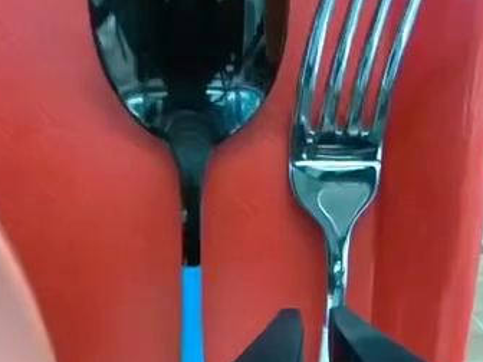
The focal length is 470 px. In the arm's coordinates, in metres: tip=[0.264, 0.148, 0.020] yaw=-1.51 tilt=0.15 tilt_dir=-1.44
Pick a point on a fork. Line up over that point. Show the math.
Fork: pixel (338, 150)
Where the gripper would land: (295, 280)
Gap right in the picture ≈ 0.010 m
Gap up in the picture ≈ 0.036 m
Picture right, in the arm's axes = (cos(yaw), sin(yaw)) = (cos(-1.51), sin(-1.51)) = (0.061, -0.998)
Picture up, in the arm's axes = (-sin(yaw), cos(yaw)) = (0.998, 0.061)
Move = gap right × picture right + gap up × picture up = 0.010 × (0.061, -0.998) + 0.036 × (0.998, 0.061) = (0.037, -0.008) m
New position = tip + move = (0.264, 0.148) + (0.037, -0.008) = (0.301, 0.140) m
Length of the move = √(0.037² + (-0.008)²) = 0.038 m
Already lined up (within 0.02 m)? 0.038 ≥ 0.02, so no
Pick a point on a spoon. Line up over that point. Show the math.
Spoon: pixel (187, 39)
Where the gripper would land: (295, 280)
Gap right in the picture ≈ -0.027 m
Gap up in the picture ≈ 0.062 m
Picture right, in the arm's axes = (cos(yaw), sin(yaw)) = (cos(-1.51), sin(-1.51)) = (0.061, -0.998)
Picture up, in the arm's axes = (-sin(yaw), cos(yaw)) = (0.998, 0.061)
Move = gap right × picture right + gap up × picture up = -0.027 × (0.061, -0.998) + 0.062 × (0.998, 0.061) = (0.060, 0.031) m
New position = tip + move = (0.264, 0.148) + (0.060, 0.031) = (0.324, 0.179) m
Length of the move = √(0.060² + 0.031²) = 0.068 m
Already lined up (within 0.02 m)? 0.068 ≥ 0.02, so no
